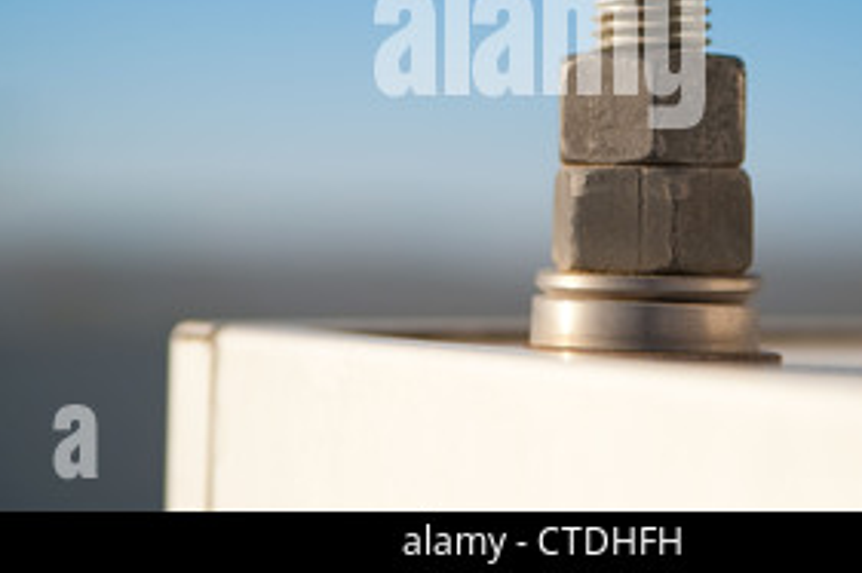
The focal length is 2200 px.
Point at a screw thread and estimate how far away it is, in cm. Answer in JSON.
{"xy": [648, 7], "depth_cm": 30.4}
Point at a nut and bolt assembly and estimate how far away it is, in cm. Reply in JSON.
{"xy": [651, 182], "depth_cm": 30.0}
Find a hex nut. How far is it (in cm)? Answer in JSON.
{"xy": [651, 219], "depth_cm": 29.8}
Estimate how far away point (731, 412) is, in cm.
21.8
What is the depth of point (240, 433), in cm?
29.8
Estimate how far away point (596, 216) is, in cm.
29.8
